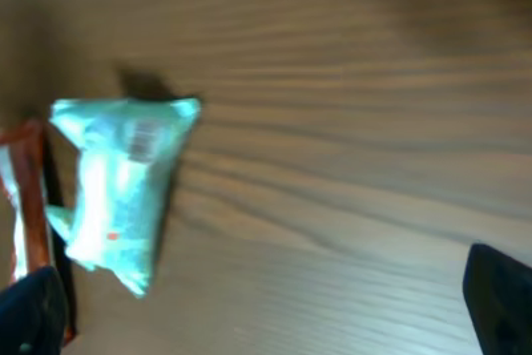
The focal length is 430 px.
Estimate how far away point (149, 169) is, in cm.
23.4
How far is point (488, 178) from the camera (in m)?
0.17
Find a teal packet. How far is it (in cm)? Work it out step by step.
Pixel: (127, 133)
Edge pixels: (81, 264), (128, 99)
Size in pixels = sqrt((128 - 81)^2 + (264 - 99)^2) = 172 px
Real size ≈ 9.6 cm
Depth = focal length * real size / size in pixels = 430 * 9.6 / 172 = 24.0 cm
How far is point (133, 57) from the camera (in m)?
0.27
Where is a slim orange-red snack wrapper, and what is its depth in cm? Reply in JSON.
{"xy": [8, 152], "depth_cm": 30.8}
